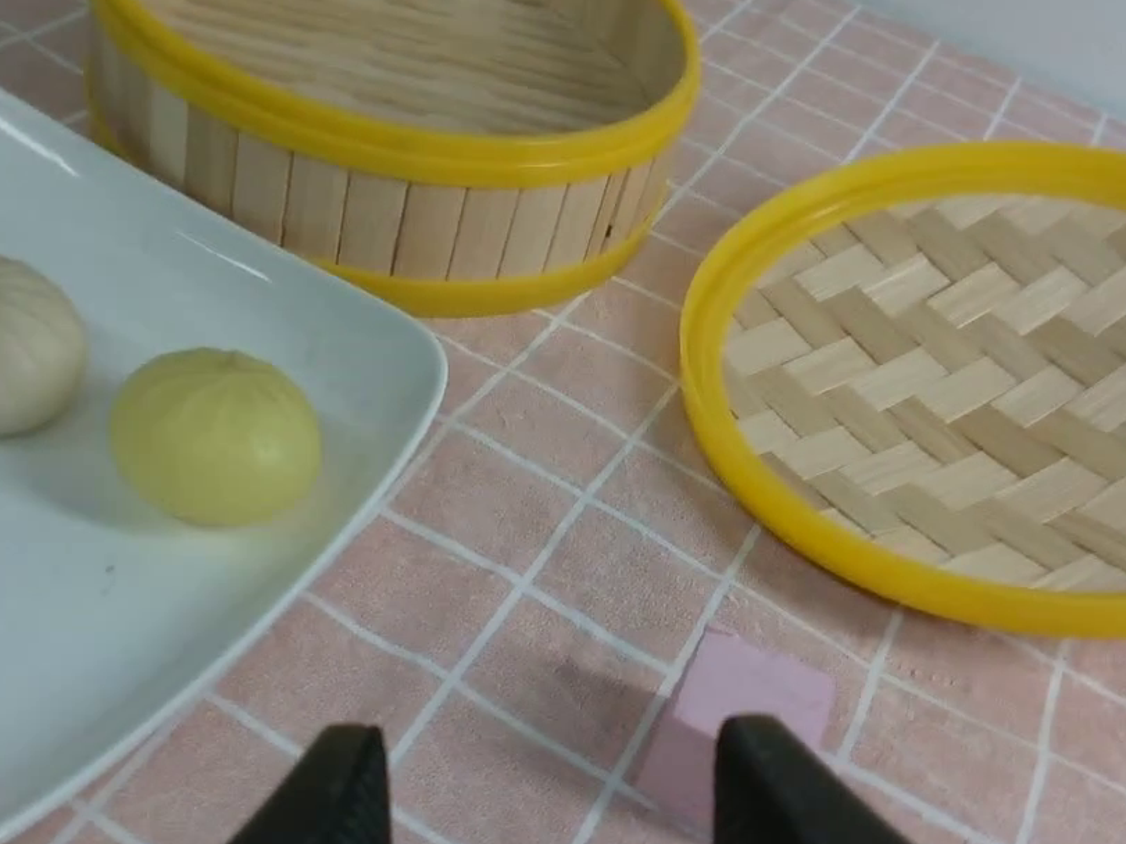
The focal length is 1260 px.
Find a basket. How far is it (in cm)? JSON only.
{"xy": [376, 154], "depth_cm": 38.7}
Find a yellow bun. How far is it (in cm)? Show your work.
Pixel: (215, 439)
Endpoints: (110, 437), (321, 437)
Size in pixels = 321 - 110 = 211 px
True size ≈ 5.3 cm
Depth = focal length * true size / size in pixels = 1260 * 5.3 / 211 = 31.6 cm
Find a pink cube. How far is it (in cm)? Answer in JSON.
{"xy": [740, 678], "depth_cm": 30.4}
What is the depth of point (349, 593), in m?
0.342
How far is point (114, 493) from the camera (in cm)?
34.1
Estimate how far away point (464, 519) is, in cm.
36.9
